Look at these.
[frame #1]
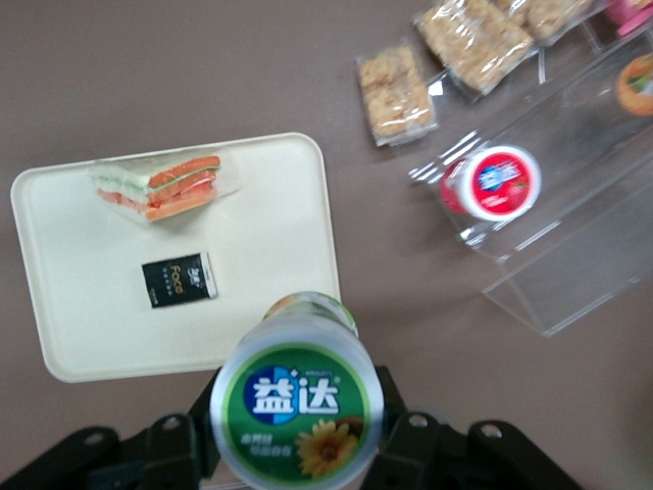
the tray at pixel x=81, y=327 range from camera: 49.3 centimeters.
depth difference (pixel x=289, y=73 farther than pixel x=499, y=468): 36.2 centimeters.
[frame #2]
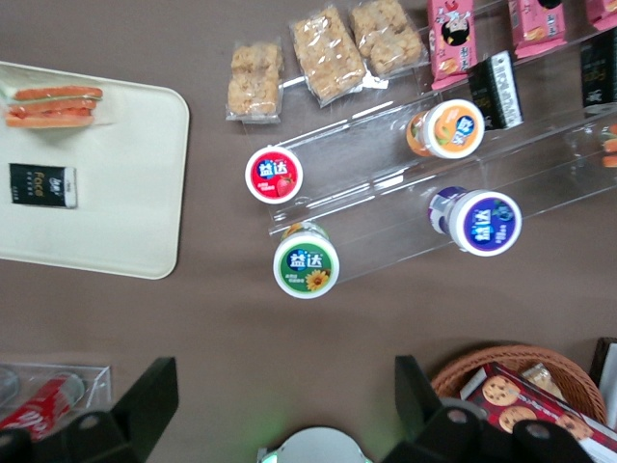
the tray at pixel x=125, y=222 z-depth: 52.8 centimeters.
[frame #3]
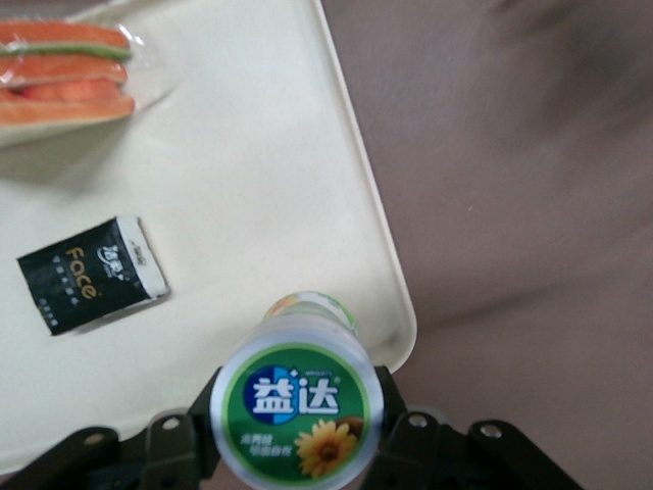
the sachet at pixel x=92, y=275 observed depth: 23.4 centimeters.
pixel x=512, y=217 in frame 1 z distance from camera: 28.6 centimeters.
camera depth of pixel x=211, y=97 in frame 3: 24.5 centimeters.
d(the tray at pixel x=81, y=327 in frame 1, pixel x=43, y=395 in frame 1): 10.9 centimeters.
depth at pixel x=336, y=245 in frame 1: 46.7 centimeters.
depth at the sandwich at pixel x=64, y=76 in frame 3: 20.6 centimeters.
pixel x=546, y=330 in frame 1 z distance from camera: 46.6 centimeters.
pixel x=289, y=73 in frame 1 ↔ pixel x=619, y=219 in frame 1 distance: 41.5 centimeters.
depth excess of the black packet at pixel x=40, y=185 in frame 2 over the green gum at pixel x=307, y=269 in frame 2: 18.1 centimeters.
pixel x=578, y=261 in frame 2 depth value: 55.8 centimeters.
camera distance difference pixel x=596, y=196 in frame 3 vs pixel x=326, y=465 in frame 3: 11.2 centimeters.
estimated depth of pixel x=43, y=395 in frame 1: 50.6 centimeters.
